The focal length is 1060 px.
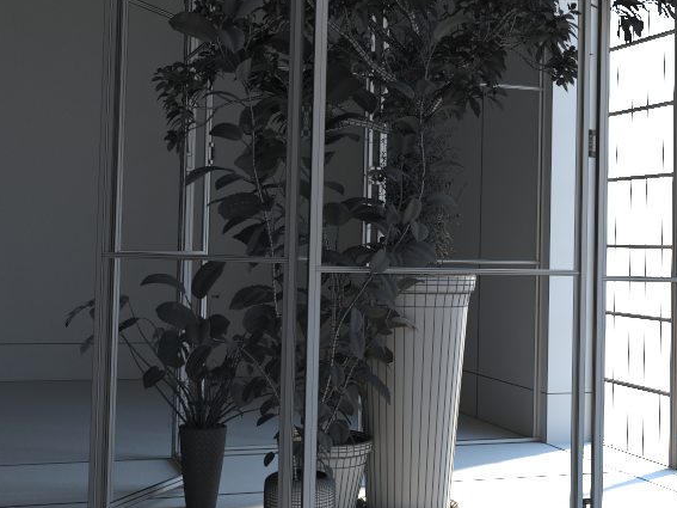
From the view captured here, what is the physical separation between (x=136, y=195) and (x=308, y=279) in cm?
589

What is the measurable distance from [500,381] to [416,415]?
8.91 ft

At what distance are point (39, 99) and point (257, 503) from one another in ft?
17.2

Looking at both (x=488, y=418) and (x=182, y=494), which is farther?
(x=488, y=418)

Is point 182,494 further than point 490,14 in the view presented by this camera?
Yes

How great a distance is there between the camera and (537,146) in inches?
267

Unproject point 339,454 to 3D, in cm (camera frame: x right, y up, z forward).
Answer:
(1, -86, 458)

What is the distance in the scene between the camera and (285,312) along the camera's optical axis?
3.77 meters

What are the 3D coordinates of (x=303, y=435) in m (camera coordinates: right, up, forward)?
(-0.12, -0.64, 3.76)

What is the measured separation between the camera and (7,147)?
29.6 ft

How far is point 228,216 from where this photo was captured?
4869 millimetres

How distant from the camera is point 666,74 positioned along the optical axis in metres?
6.16

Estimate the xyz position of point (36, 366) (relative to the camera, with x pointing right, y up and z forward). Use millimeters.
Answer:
(-2570, -952, 9120)

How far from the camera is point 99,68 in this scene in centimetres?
923

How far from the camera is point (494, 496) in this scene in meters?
5.27

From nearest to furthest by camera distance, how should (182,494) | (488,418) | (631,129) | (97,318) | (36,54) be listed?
(97,318), (182,494), (631,129), (488,418), (36,54)

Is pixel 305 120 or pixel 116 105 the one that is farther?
pixel 116 105

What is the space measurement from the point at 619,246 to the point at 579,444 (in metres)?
2.72

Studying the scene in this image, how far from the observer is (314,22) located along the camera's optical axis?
3749 millimetres

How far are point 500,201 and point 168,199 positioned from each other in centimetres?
338

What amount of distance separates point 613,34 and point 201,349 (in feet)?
12.8

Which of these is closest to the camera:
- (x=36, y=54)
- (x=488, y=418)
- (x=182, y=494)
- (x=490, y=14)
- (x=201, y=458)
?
(x=490, y=14)

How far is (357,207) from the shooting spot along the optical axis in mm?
4690
